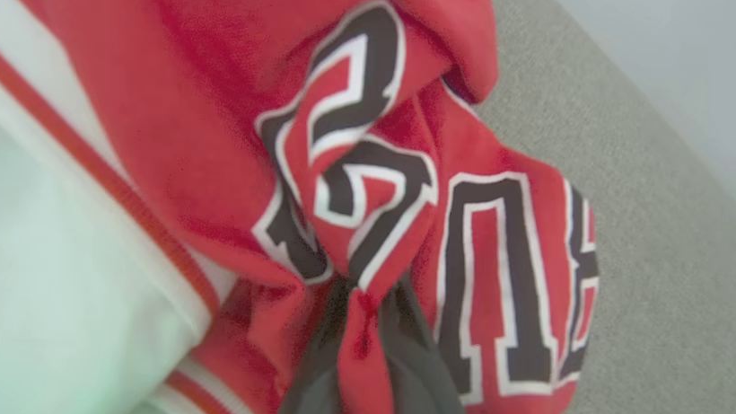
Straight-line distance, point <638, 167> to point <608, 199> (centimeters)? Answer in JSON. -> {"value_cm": 4.4}
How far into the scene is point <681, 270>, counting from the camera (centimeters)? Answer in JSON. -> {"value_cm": 21.2}
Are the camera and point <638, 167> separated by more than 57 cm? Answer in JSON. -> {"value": false}
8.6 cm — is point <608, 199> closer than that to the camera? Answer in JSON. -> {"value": false}
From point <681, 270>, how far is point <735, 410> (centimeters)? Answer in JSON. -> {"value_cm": 7.0}
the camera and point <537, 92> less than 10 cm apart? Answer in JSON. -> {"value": false}
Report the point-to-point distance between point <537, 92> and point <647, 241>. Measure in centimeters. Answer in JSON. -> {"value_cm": 9.1}
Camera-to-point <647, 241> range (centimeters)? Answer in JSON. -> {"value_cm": 20.9}
